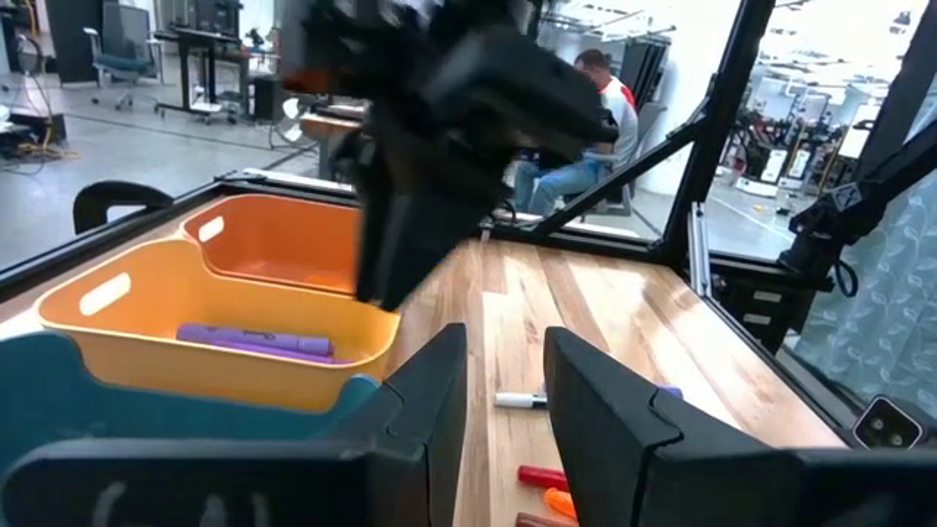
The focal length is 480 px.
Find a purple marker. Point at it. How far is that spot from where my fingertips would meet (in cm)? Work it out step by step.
Where the fingertips would meet: at (516, 349), depth ≈ 11.0 cm
Purple marker: at (245, 337), depth ≈ 36.1 cm
Ahead = object depth - fingertip depth = 36.1 - 11.0 = 25.1 cm
Right of the fingertips ≈ -18.4 cm
Down from the fingertips ≈ 3.5 cm
Distance = sqrt(ahead^2 + right^2 + down^2) = sqrt(25.1^2 + (-18.4)^2 + 3.5^2) = 31.3 cm
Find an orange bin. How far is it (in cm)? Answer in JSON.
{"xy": [122, 308], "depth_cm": 34.6}
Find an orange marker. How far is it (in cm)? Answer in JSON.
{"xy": [558, 498], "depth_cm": 30.7}
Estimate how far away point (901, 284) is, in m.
1.791
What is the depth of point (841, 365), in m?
1.965
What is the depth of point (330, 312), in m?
0.401
